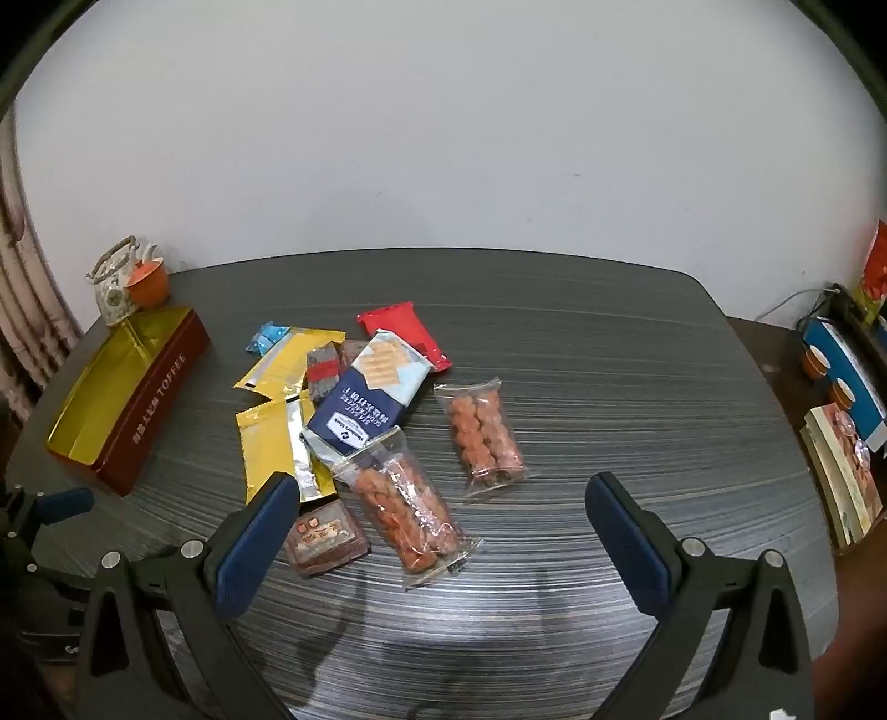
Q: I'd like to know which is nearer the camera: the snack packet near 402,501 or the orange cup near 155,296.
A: The nearer one is the snack packet.
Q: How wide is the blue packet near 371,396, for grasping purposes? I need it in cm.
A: I'd say 5.3 cm.
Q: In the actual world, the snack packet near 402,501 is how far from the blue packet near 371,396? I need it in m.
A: I'd say 0.083 m.
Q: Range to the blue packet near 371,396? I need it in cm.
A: 24.9 cm from the camera.
